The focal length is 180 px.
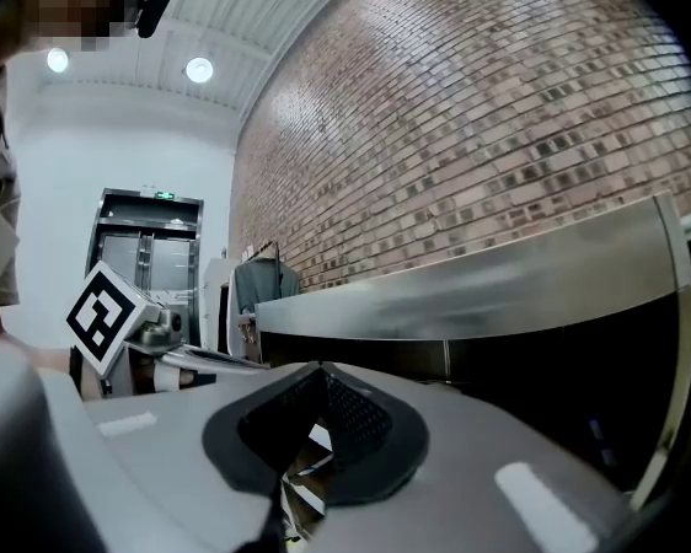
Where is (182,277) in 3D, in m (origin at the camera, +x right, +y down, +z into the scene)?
(-2.892, 0.026, 2.600)

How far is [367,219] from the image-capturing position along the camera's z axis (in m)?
0.886

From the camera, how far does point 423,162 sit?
0.680 m

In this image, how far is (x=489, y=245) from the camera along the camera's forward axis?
1.752ft

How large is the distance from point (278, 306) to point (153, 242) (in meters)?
3.751

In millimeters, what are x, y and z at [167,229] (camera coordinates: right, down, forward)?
(-3095, -832, 2361)

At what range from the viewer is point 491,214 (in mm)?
527

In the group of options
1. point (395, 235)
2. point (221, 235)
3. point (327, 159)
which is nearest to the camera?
point (395, 235)

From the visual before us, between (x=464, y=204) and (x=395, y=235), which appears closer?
(x=464, y=204)

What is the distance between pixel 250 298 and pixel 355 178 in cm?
88.6

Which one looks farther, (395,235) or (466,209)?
(395,235)

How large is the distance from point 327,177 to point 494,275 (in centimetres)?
116.5

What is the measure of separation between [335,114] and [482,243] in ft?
4.087

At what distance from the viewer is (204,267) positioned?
2.782 meters

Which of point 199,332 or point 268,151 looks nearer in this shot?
point 268,151

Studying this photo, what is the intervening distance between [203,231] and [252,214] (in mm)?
1662

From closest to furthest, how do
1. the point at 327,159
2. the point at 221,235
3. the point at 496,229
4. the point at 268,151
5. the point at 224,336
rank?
the point at 496,229 < the point at 327,159 < the point at 224,336 < the point at 268,151 < the point at 221,235

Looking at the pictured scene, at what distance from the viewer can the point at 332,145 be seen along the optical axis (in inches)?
41.81

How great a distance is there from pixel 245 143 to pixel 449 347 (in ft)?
13.972

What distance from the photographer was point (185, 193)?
258.2cm

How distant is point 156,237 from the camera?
2.308 m

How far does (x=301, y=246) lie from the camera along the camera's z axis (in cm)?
127.3

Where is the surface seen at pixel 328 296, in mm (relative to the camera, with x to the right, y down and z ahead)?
(-26, 32, 293)
